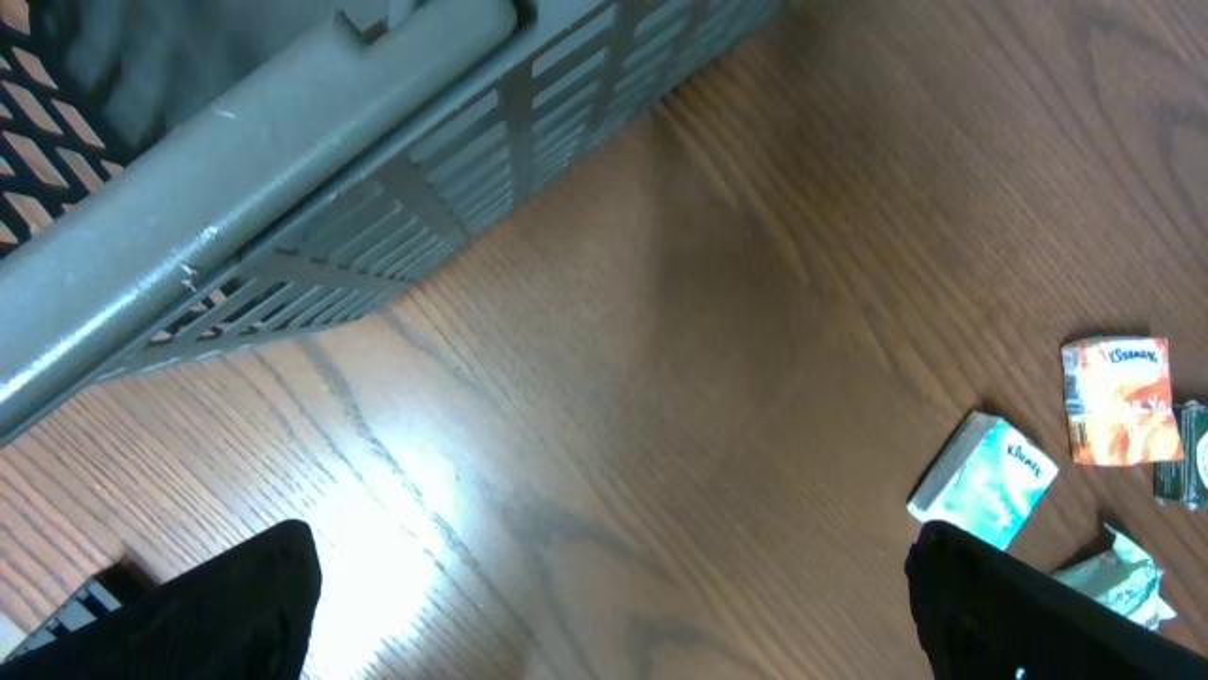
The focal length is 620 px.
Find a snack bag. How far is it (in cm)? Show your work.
Position in the image: (1118, 367)
Opposite edges: (1115, 339), (1128, 463)
Apparent size = √((1128 − 1115)² + (463 − 339)²) = 125 px
Actual size ≈ 7.3 cm
Depth = focal length × actual size / apparent size = 620 × 7.3 / 125 = 36.2 cm
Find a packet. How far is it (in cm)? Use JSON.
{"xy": [1118, 577], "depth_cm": 35.6}
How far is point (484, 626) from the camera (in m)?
0.350
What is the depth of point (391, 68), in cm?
7.9
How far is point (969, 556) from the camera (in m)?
0.079
